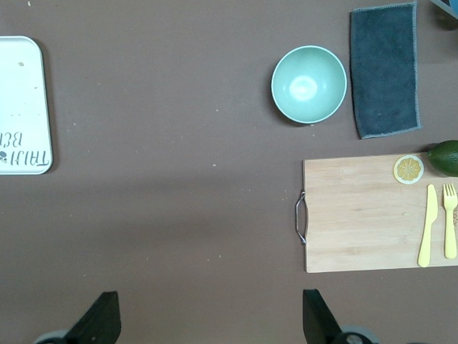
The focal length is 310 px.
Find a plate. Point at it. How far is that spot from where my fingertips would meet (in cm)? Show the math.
Where the fingertips would meet: pixel (211, 295), depth: about 16.4 cm
Plate: pixel (10, 123), depth: about 62.4 cm
Ahead = object depth - fingertip depth = 62.4 - 16.4 = 46.0 cm
Right of the fingertips: about -43.7 cm
Down from the fingertips: about -17.7 cm
Distance = sqrt(ahead^2 + right^2 + down^2) = sqrt(46.0^2 + (-43.7)^2 + (-17.7)^2) = 65.9 cm
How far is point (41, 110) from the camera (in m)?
0.618
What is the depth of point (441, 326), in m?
0.674
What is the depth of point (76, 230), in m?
0.661
